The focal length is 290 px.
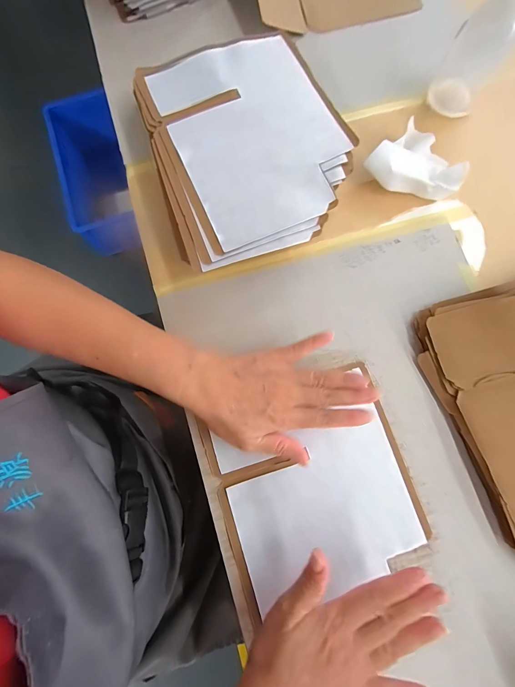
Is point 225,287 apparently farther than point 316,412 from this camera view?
Yes

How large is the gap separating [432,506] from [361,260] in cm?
27.7

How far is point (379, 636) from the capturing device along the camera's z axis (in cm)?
23.4

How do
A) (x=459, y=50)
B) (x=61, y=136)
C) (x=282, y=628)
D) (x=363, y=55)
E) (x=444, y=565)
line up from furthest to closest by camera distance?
(x=61, y=136), (x=363, y=55), (x=459, y=50), (x=444, y=565), (x=282, y=628)

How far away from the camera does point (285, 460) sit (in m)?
0.31

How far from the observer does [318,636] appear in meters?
0.23

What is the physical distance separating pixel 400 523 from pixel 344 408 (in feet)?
0.44

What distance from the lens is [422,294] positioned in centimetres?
34.2

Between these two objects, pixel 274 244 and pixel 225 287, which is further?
pixel 225 287

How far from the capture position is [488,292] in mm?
315

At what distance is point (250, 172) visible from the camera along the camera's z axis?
32.2 cm

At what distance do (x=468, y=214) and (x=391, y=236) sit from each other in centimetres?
10.4

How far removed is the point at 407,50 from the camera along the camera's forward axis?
44.7 centimetres

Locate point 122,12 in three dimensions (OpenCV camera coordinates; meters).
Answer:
(-0.183, -0.450, 0.396)

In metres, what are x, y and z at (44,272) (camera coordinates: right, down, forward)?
(-0.195, -0.065, 0.267)

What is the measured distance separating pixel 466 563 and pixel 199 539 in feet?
1.01

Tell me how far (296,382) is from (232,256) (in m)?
0.14

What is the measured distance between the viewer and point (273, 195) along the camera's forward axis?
0.32 metres

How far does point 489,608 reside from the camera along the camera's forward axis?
285mm

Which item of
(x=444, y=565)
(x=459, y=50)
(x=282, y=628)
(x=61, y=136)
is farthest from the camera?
(x=61, y=136)

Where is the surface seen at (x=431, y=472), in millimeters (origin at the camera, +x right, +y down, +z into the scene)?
(183, 136, 307)

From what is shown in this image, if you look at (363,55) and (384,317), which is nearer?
(384,317)

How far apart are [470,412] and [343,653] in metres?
0.24
